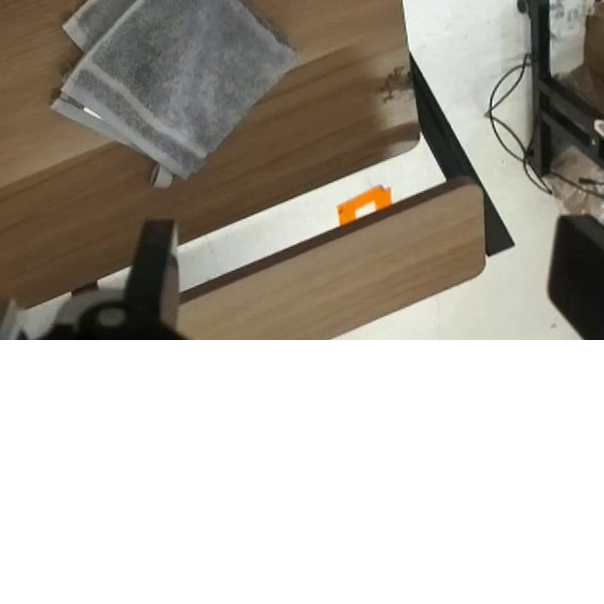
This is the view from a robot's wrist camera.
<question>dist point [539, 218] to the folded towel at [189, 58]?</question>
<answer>around 166.3cm</answer>
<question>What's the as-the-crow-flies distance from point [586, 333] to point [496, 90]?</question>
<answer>around 166.7cm</answer>
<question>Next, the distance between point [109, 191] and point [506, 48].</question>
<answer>around 123.8cm</answer>
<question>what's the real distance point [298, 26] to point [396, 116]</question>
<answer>around 16.4cm</answer>
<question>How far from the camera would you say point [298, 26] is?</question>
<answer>around 66.1cm</answer>
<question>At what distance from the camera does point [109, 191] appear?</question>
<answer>around 70.0cm</answer>
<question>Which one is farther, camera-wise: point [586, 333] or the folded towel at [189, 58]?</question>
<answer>the folded towel at [189, 58]</answer>
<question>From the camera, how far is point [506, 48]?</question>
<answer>around 168.6cm</answer>
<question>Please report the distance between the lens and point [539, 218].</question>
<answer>around 207.7cm</answer>
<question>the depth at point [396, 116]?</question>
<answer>around 75.8cm</answer>
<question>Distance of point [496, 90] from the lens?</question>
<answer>around 174.9cm</answer>
